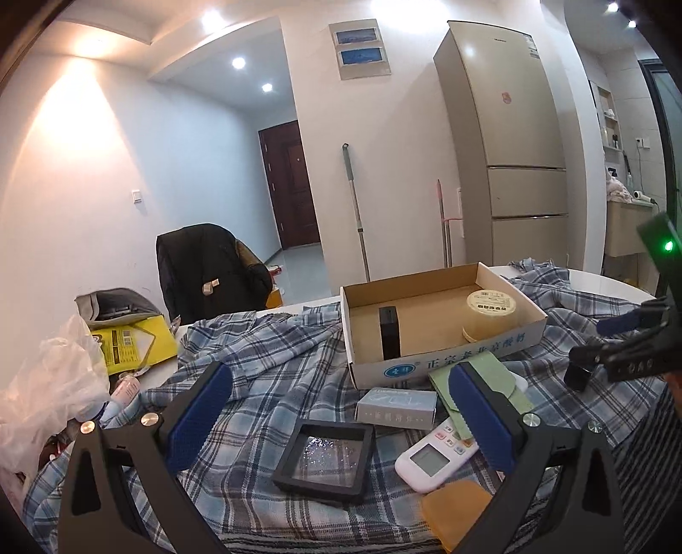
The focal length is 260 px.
How far into the scene is the surface at column 374, row 111, counting from the camera? Answer in m.
1.344 metres

camera distance: the surface at column 137, row 373 less than the surface at column 263, row 480? Yes or no?
no

What's the distance from my viewpoint to the surface at column 258, row 491? Answer in m.
0.147 metres

Give me the depth of the surface at column 286, row 331. Answer in m.
0.379 metres

Tell me how far into the scene the surface at column 359, row 149 sits, measured from the camera. Answer in m.
1.452 metres

how far away is the surface at column 286, row 331 from the surface at column 374, row 111
Answer in m.
1.531 metres

From the camera, how far is the surface at column 203, row 125? Answer in m.
2.257 metres

